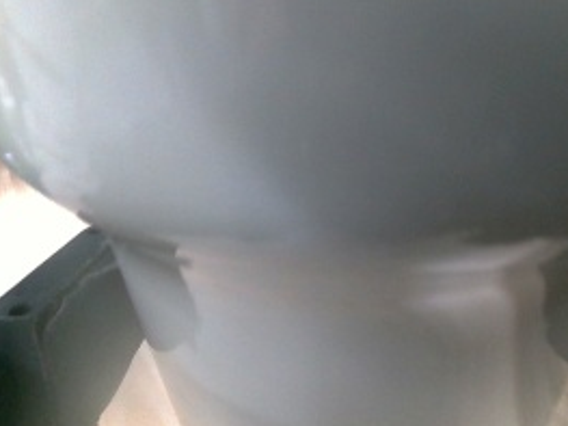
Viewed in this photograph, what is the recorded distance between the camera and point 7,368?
6.7cm

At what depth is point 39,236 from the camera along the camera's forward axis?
11.36 inches

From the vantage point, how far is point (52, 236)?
287 mm

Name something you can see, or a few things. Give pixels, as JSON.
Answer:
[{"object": "tumbler", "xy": [357, 377]}]

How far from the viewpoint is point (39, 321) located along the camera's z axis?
66 millimetres

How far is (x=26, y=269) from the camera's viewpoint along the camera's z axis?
0.264 metres

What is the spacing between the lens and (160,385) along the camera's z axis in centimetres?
19.4
